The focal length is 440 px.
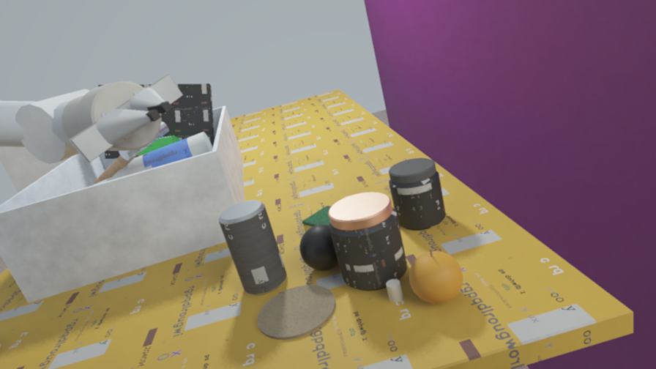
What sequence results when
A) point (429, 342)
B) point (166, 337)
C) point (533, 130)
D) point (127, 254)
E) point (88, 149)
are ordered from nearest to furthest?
point (88, 149) → point (429, 342) → point (166, 337) → point (127, 254) → point (533, 130)

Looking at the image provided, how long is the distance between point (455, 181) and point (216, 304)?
18.77 inches

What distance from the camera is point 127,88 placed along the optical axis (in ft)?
1.242

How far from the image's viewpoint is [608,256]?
801mm

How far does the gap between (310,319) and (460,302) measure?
179 mm

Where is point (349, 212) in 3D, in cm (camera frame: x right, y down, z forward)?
(2.7, 3.5, 54.9)

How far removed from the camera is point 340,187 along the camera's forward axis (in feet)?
3.059

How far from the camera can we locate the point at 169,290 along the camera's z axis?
697 mm

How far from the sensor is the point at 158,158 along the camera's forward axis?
39.82 inches

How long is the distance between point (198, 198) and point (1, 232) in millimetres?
324

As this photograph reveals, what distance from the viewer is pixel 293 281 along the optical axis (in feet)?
2.070

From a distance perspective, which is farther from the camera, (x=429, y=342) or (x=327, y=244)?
(x=327, y=244)

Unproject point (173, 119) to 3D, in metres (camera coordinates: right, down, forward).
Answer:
(-0.424, -0.177, 1.197)

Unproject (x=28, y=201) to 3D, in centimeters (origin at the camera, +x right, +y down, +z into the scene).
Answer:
(-58.9, 3.4, 85.9)

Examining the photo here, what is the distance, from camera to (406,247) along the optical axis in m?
0.642

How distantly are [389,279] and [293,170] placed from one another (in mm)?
620

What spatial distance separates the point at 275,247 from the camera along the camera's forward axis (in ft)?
2.021

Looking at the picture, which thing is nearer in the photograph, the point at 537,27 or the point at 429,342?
the point at 429,342

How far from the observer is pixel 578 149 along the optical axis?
800 millimetres

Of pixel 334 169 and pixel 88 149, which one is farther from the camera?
pixel 334 169

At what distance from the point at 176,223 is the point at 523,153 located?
76.6cm

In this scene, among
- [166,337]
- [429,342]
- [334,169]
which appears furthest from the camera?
[334,169]

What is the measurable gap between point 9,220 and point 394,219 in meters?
0.644
